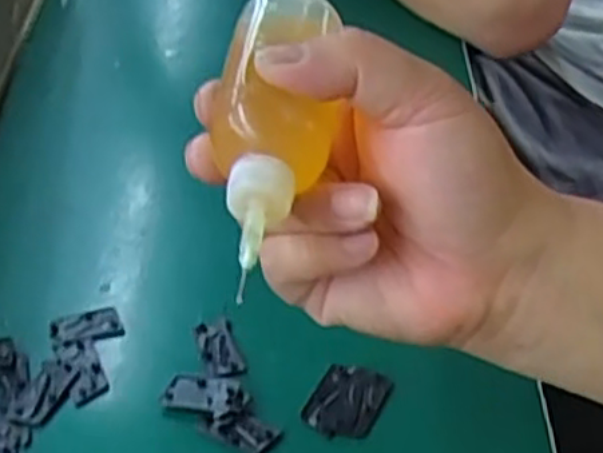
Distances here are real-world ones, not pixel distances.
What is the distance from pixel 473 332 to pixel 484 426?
0.085m

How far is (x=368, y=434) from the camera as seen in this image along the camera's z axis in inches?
14.77

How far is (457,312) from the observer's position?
0.968 ft

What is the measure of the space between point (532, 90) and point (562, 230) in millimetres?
508

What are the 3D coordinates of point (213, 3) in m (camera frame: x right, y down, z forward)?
(-0.063, -0.160, 0.652)

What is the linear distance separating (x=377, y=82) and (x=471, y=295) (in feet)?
0.250

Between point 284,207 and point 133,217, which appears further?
point 133,217

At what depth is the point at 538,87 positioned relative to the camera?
774 mm

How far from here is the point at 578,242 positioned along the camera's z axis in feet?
0.974

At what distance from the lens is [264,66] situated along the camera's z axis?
275 millimetres

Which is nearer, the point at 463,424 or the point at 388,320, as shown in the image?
the point at 388,320

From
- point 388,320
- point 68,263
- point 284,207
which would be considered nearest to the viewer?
point 284,207

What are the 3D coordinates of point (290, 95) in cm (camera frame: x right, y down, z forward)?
(-0.3, -4.0, 27.6)

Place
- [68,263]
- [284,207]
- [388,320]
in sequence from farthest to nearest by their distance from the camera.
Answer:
[68,263] > [388,320] > [284,207]

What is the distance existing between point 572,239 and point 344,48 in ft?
0.324

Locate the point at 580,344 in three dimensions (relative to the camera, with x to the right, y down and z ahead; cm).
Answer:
(9.5, 4.0, 30.4)

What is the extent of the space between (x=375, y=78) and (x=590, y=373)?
0.131 m

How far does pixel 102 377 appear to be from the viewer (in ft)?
1.339

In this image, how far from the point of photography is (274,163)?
0.270 m

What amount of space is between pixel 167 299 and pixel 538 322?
0.199m

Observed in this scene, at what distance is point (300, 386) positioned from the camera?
0.392m

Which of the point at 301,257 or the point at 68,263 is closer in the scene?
the point at 301,257

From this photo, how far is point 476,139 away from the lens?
27.7 centimetres
